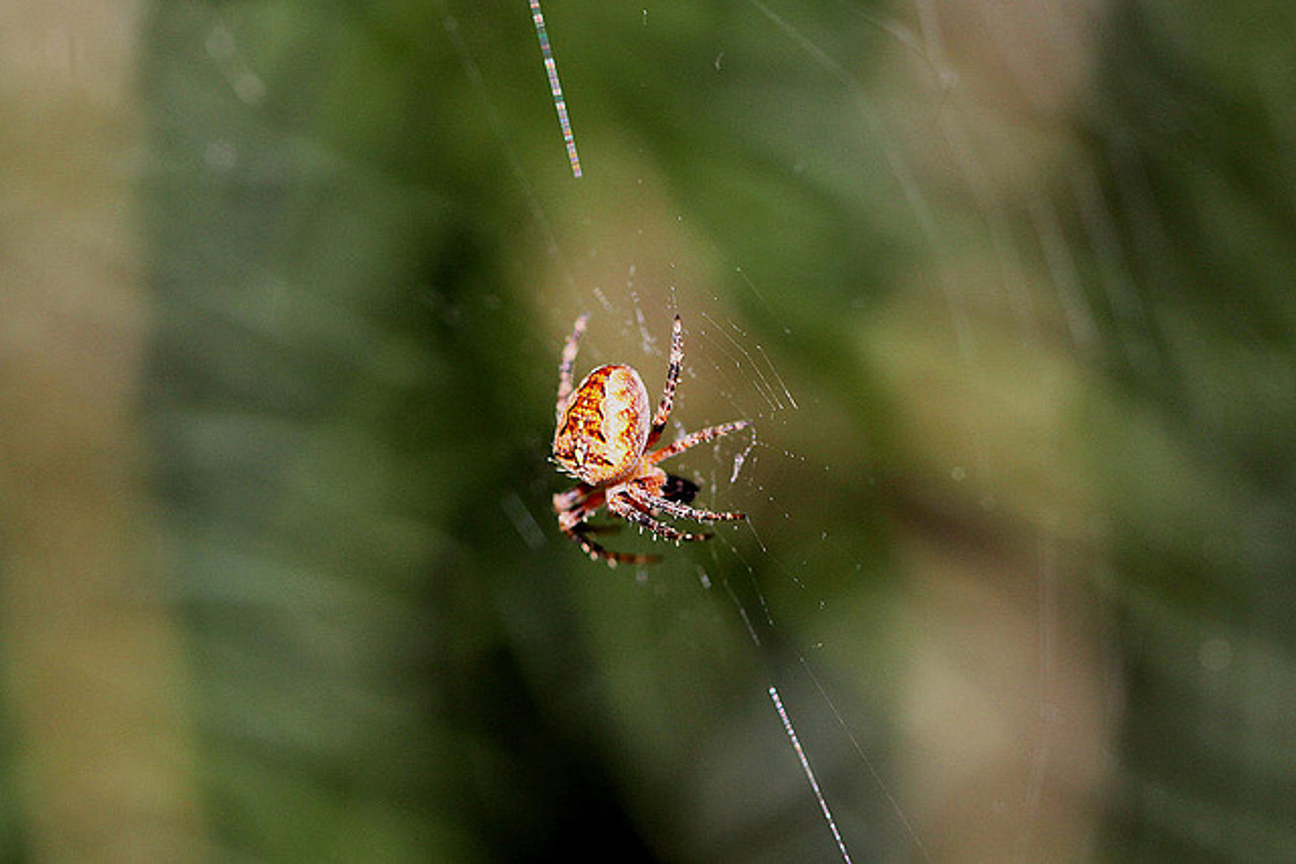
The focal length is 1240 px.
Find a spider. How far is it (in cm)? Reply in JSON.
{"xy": [622, 452], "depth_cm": 9.7}
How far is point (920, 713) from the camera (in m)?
0.088
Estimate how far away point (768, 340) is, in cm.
8.4
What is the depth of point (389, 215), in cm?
9.5
